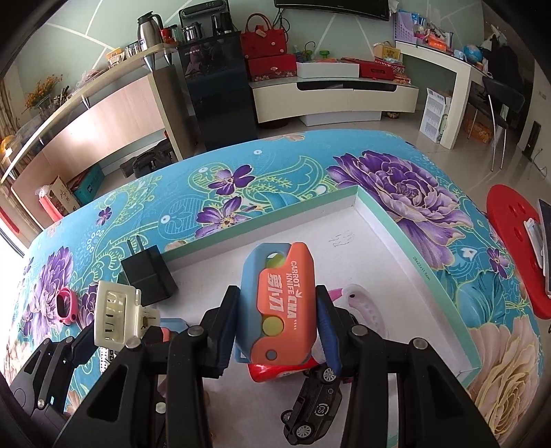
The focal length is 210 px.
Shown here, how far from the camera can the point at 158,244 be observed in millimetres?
241

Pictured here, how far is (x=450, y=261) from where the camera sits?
0.171m

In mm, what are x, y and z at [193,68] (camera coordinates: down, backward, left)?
(-854, -757, 410)

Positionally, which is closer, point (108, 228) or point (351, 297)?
point (351, 297)

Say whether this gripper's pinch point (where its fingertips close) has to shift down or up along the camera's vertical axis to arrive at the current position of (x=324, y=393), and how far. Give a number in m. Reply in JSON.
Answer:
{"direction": "down", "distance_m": 0.063}

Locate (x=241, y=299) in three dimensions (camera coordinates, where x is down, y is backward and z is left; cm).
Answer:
(3.2, -10.4, 1.7)

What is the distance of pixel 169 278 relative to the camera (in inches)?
7.40

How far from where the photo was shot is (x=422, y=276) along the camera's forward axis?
0.513 feet

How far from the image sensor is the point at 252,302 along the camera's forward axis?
0.100 m

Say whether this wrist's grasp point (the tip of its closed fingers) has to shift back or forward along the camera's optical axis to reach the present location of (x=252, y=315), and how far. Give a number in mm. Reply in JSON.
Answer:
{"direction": "back", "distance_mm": 33}

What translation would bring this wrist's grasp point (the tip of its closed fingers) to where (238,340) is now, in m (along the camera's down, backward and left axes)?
(0.015, 0.034, 0.019)

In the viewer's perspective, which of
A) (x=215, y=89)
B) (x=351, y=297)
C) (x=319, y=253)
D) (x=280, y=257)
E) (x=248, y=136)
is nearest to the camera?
(x=280, y=257)

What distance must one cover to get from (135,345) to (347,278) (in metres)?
0.174

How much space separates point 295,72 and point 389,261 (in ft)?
4.562

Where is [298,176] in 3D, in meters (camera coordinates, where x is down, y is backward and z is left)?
(-0.082, -0.278, -0.033)

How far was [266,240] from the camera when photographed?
8.75 inches

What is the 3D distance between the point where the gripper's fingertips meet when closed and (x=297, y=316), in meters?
0.036

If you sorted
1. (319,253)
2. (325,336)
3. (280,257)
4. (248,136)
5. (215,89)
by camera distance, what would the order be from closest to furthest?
1. (325,336)
2. (280,257)
3. (319,253)
4. (215,89)
5. (248,136)

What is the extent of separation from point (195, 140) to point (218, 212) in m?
1.255

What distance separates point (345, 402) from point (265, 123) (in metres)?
1.425

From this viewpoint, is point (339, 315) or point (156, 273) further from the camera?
point (156, 273)

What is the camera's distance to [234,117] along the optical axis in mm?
1046

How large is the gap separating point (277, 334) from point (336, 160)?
271 mm

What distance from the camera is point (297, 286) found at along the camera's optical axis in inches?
4.06

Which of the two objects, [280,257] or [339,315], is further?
[280,257]

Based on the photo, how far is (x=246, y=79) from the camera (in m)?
0.886

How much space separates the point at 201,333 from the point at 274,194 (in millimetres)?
214
